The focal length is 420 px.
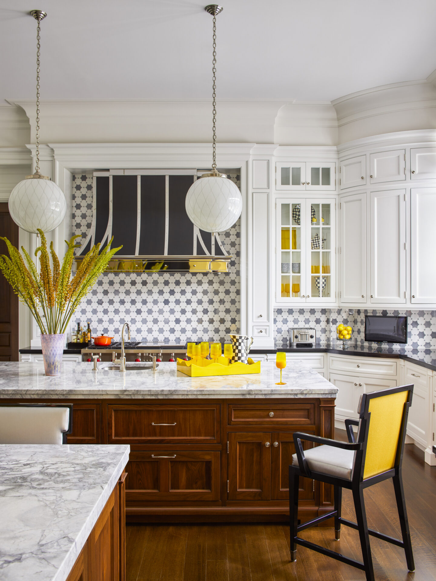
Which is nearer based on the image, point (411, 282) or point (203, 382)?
point (203, 382)

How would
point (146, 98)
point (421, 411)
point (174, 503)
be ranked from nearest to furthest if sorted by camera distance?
point (174, 503)
point (421, 411)
point (146, 98)

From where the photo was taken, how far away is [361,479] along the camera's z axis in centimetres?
190

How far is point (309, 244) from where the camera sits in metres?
4.57

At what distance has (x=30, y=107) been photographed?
445 cm

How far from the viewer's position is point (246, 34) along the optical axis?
330 cm

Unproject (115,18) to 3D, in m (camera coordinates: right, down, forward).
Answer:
(-0.77, -2.03, 3.14)

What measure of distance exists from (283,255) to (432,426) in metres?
2.17

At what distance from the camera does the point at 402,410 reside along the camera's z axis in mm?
2070

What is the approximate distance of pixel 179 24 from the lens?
3201 mm

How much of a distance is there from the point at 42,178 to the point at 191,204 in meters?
0.99

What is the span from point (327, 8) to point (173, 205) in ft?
7.24

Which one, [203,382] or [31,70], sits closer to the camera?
[203,382]

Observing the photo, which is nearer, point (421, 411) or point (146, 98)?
point (421, 411)

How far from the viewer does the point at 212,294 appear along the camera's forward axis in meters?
4.83

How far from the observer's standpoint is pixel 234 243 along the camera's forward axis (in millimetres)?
4848

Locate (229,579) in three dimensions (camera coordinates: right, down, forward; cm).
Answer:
(6, 140, 203)

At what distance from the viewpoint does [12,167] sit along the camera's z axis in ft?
15.9

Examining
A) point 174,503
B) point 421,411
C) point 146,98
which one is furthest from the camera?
point 146,98

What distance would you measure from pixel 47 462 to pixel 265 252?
3.36 meters

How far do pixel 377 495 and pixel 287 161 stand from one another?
3.31 m

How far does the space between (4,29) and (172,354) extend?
2.96m

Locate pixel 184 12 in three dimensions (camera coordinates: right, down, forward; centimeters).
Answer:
(-24, -202, 305)
